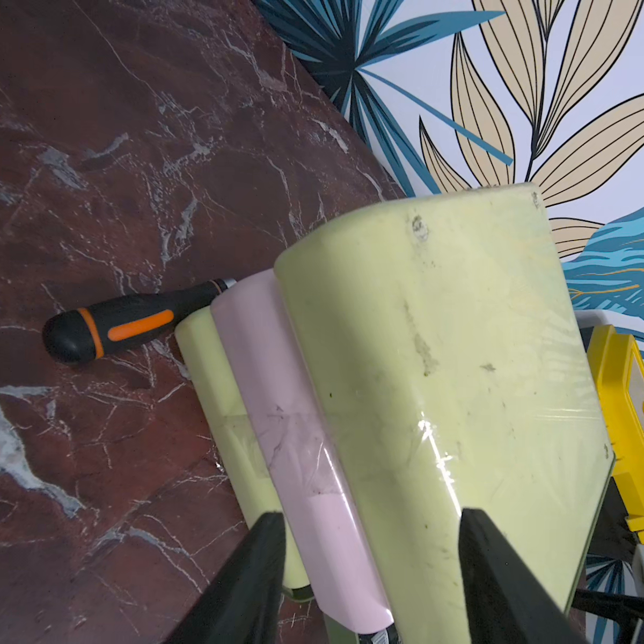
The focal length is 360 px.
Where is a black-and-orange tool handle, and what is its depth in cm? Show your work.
Position in the image: (84, 334)
Endpoints: (134, 294), (147, 341)
Size in the image = √((147 - 134)² + (341 - 294)²) = 49 px
Real size ≈ 3.2 cm
Depth = focal length · real size / size in the image = 360 · 3.2 / 49 = 23.5 cm
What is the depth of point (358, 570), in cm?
19.5
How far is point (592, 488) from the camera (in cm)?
22.3
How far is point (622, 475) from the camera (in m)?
0.517
